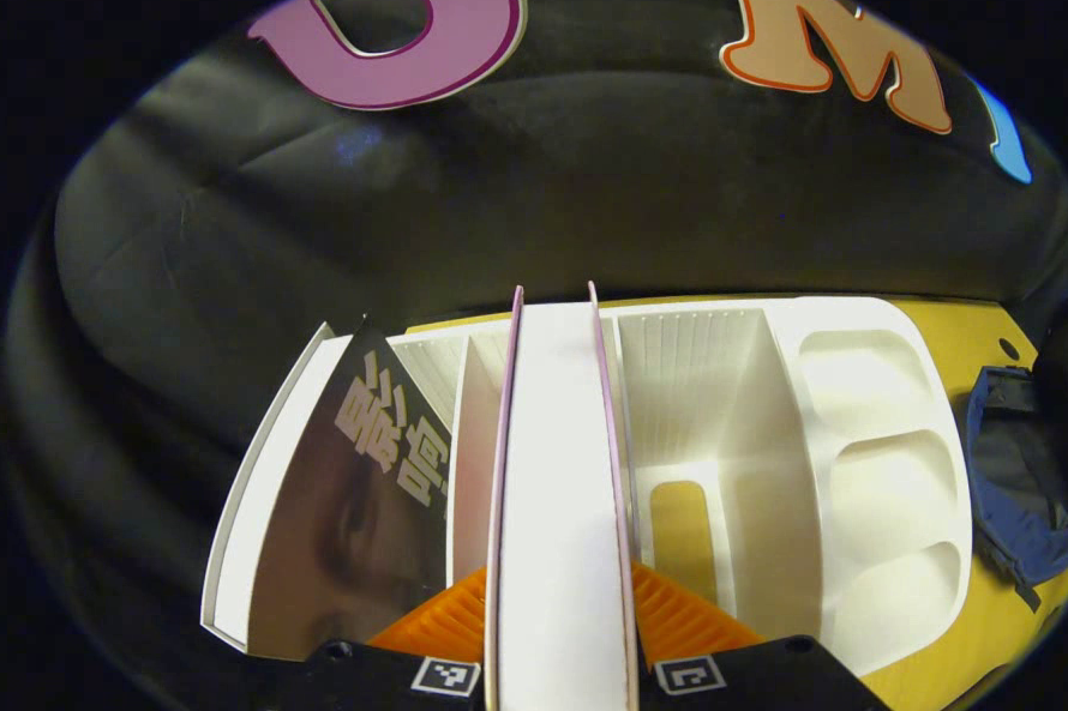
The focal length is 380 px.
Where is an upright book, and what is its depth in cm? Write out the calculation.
Location: (561, 526)
Edges: (491, 517), (629, 517)
Span in the image = 629 - 491 = 138 px
Real span ≈ 4.3 cm
Distance from the camera = focal length × real span / span in the image = 380 × 4.3 / 138 = 11.8 cm
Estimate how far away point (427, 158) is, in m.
0.24
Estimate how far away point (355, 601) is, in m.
0.10
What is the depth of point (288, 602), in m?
0.07
